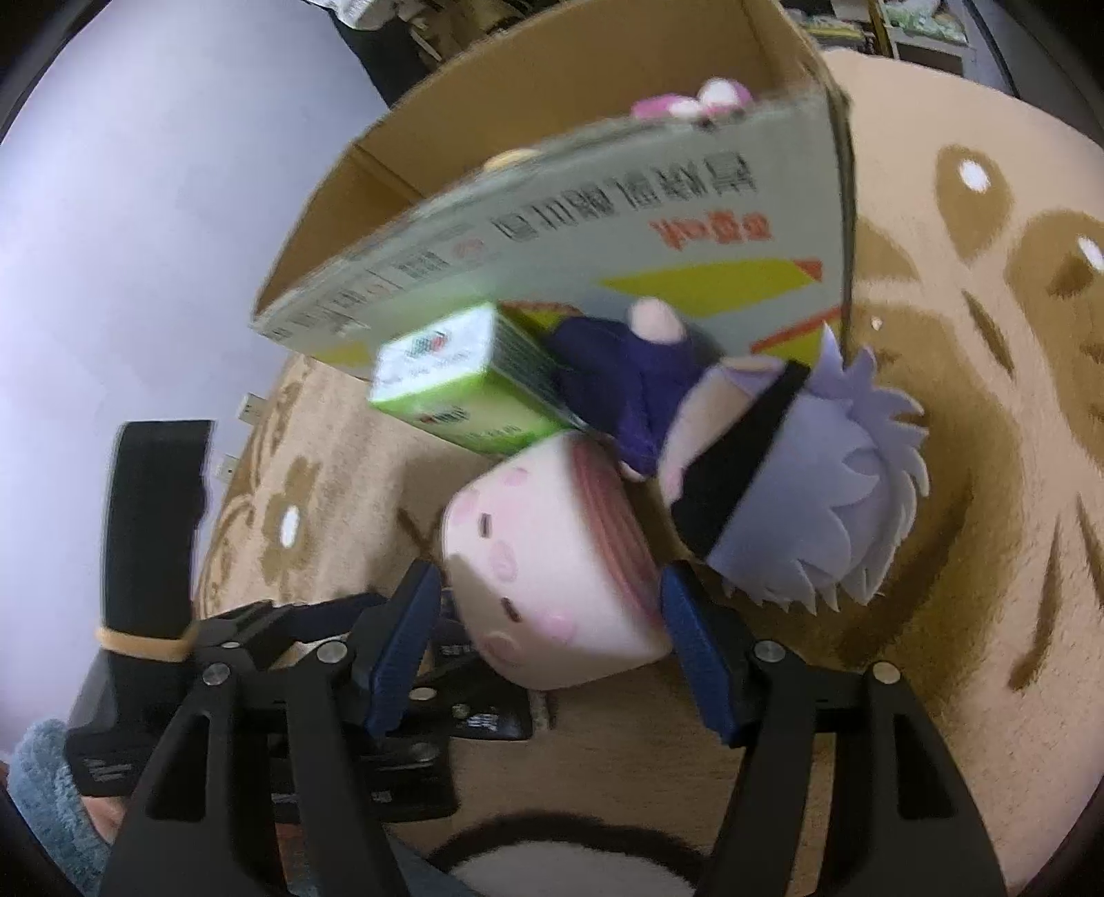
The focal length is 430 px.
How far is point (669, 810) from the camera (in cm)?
10.7
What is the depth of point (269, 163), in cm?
76.6
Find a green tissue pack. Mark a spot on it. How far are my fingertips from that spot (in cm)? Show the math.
Where the fingertips would meet: pixel (553, 575), depth ≈ 12.9 cm
Green tissue pack: pixel (469, 378), depth ≈ 11.3 cm
Forward = object depth − fingertip depth = 11.3 − 12.9 = -1.6 cm
Right of the fingertips ≈ -2.3 cm
Down from the fingertips ≈ -5.8 cm
Distance = √(forward² + right² + down²) = √((-1.6)² + (-2.3)² + (-5.8)²) = 6.4 cm
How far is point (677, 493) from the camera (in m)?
0.105
